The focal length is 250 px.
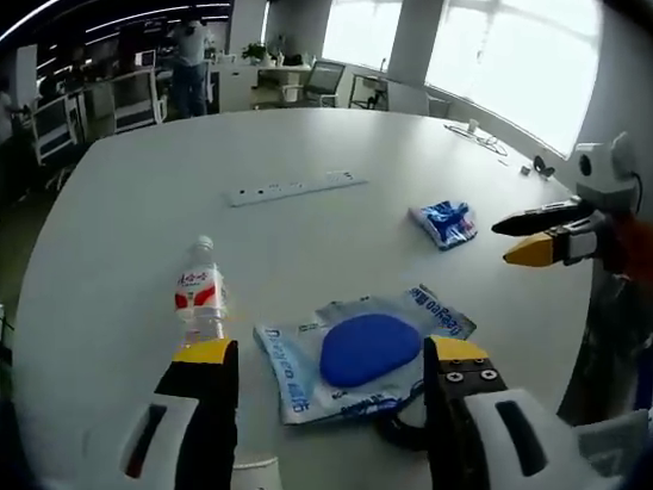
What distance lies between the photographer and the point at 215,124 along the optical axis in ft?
2.258

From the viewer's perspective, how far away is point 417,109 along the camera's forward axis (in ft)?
4.506

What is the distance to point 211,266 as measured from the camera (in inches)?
9.60

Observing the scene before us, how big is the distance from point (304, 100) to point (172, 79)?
4.970 ft

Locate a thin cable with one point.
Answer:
(487, 143)

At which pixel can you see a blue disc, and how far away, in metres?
(362, 351), 0.225 metres

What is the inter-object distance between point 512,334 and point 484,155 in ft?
3.161

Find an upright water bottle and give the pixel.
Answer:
(198, 297)

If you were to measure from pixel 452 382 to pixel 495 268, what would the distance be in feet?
1.316

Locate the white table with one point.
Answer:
(110, 234)

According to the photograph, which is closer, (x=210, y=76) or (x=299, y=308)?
(x=299, y=308)

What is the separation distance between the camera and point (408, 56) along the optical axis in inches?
86.66

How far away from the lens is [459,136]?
1101 millimetres

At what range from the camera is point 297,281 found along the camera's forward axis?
307 mm

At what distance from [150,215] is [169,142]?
350 millimetres

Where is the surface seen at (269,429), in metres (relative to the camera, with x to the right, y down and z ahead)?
(-0.051, 0.167, 0.177)

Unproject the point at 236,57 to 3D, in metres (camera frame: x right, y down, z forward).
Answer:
(-1.487, -2.999, 3.035)

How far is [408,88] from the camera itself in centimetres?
131.1

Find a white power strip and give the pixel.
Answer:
(297,187)

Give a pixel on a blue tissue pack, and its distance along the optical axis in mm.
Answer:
[445,221], 412 mm

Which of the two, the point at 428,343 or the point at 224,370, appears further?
the point at 428,343

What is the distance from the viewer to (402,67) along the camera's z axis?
7.665ft

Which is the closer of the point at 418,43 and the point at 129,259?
the point at 129,259
